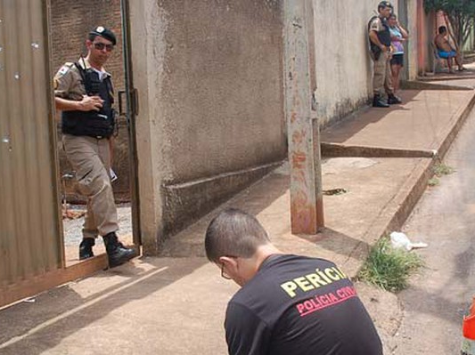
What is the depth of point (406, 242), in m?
5.816
